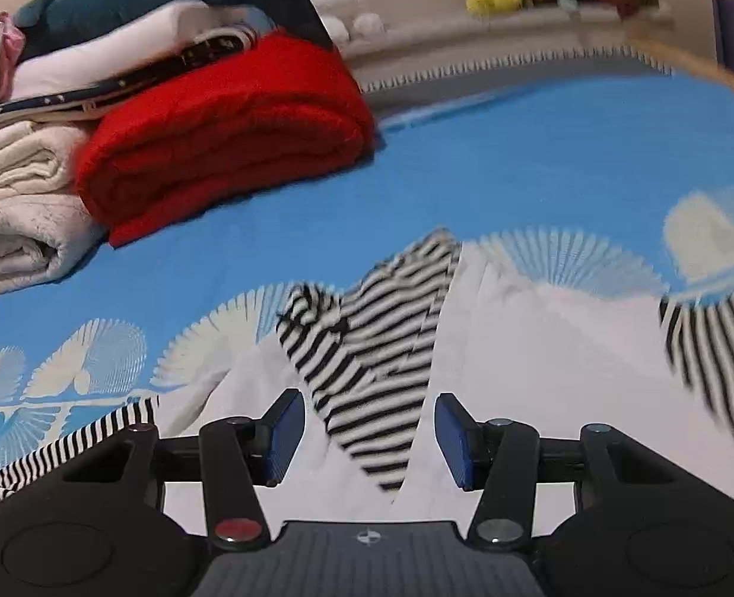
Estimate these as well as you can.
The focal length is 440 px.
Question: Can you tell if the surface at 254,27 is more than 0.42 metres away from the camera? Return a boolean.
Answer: True

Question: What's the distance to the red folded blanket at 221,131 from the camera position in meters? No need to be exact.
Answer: Approximately 0.67 metres.

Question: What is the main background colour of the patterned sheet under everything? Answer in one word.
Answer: Blue

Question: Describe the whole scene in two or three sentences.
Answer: A white cloth with black-and-white striped sections lies crumpled on a blue sheet with pale fan-shaped patterns. Folded textiles, including a thick red one and some cream ones, are piled at the upper left. The dark fingers of a gripper with blue tips reach in from the bottom, and a few blurry items sit on a ledge in the background.

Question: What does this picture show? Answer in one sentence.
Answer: A black two-fingered gripper is in front of a white cloth with black-and-white striped parts, lying on a blue patterned sheet with folded blankets behind it.

